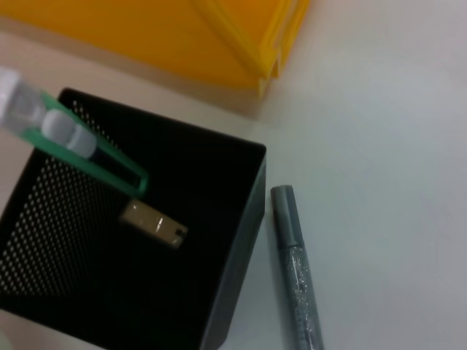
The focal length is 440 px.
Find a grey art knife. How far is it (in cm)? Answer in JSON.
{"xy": [295, 262], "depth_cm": 22.4}
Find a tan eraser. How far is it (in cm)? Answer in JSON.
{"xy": [154, 222], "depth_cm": 21.7}
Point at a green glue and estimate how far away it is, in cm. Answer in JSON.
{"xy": [79, 149], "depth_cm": 16.6}
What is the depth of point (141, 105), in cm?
26.3
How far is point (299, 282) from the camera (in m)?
0.221
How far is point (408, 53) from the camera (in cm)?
25.8
